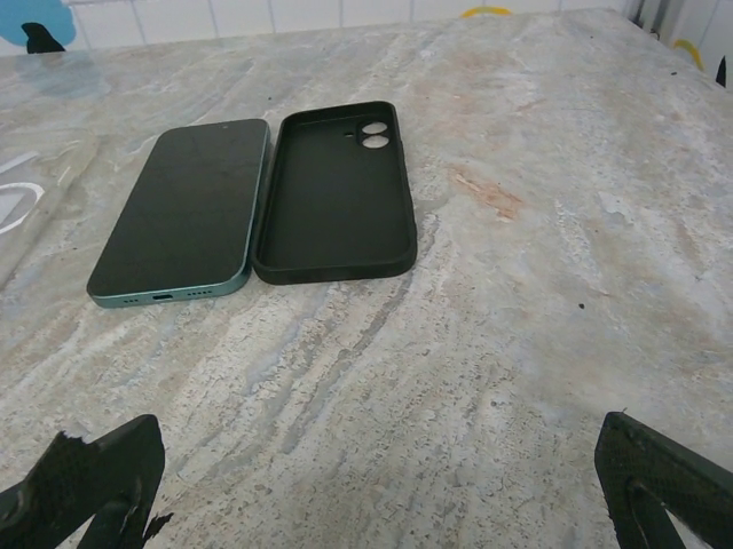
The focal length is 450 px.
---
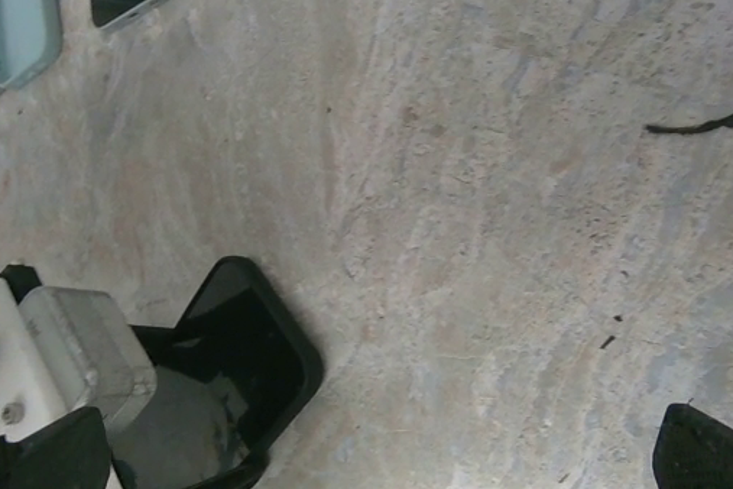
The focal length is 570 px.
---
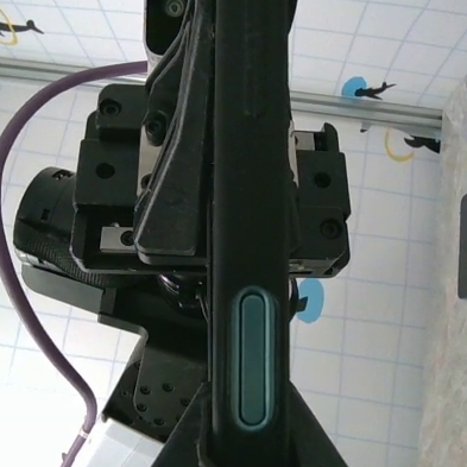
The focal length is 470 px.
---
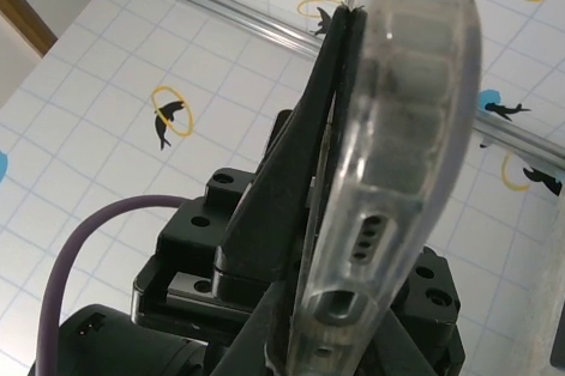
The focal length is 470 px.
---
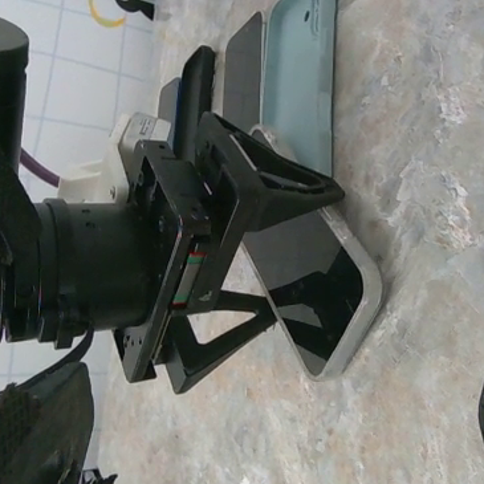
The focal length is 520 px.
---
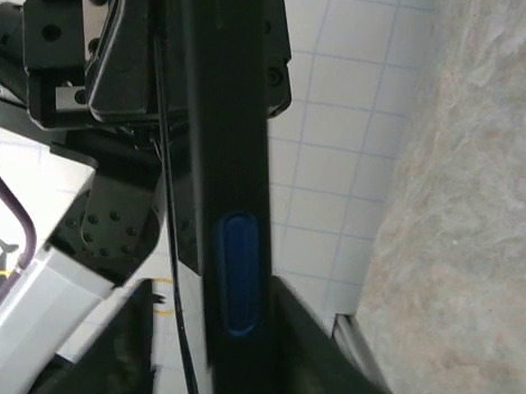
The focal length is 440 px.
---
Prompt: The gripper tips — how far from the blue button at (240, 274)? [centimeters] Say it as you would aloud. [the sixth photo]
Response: three centimetres

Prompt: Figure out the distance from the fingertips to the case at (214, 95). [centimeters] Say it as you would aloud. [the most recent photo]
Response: five centimetres

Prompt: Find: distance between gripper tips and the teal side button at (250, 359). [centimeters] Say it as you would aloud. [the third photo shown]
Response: four centimetres

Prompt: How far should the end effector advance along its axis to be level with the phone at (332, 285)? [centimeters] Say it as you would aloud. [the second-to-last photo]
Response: fourteen centimetres

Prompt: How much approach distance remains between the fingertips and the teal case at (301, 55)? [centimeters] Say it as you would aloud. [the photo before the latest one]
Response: twenty-seven centimetres

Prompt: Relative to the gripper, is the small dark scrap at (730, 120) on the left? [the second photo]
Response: nope

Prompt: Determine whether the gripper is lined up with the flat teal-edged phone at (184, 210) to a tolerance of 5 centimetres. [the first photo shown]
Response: nope

